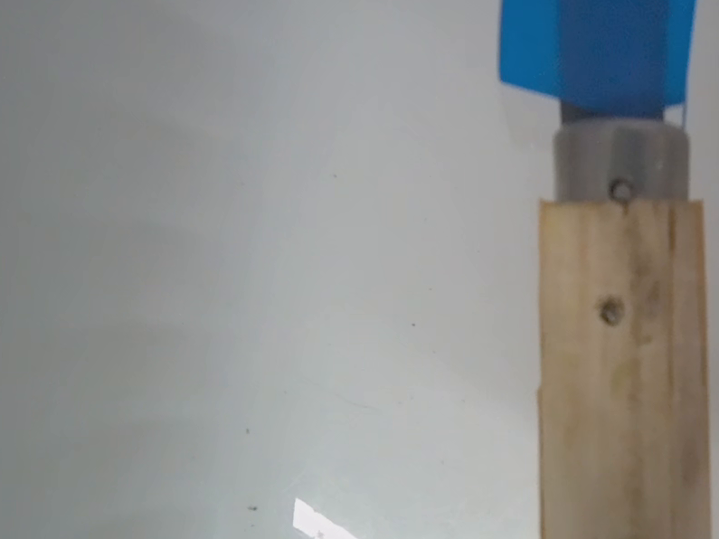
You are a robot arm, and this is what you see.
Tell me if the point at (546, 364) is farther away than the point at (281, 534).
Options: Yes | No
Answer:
No
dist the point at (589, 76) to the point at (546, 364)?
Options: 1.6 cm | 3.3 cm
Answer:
3.3 cm
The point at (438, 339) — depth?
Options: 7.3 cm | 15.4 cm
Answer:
15.4 cm
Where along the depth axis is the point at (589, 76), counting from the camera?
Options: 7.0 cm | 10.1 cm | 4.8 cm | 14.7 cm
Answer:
7.0 cm
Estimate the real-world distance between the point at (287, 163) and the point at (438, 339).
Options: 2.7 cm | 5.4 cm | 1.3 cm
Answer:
5.4 cm
